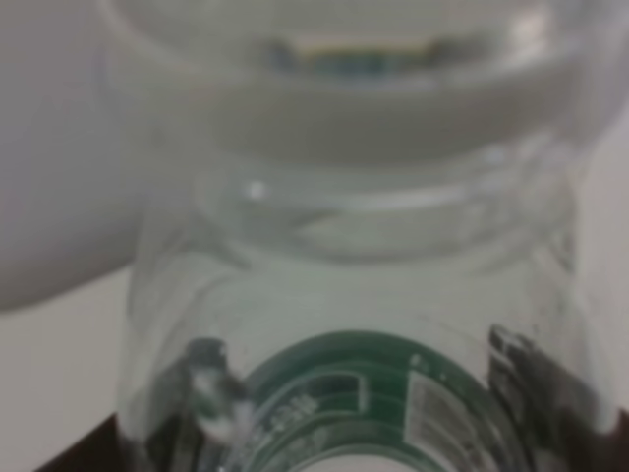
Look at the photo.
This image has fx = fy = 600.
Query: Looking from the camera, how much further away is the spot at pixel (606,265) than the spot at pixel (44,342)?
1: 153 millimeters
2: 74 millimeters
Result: 2: 74 millimeters
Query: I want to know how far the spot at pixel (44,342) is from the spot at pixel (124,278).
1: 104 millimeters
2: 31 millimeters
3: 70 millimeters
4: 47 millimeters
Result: 4: 47 millimeters
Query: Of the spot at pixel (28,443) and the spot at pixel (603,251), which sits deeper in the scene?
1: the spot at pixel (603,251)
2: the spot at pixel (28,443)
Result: 1: the spot at pixel (603,251)
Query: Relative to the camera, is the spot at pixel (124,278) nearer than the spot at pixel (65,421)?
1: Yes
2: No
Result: 2: No
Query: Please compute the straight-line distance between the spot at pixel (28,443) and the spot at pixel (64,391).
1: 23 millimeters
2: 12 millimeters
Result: 1: 23 millimeters
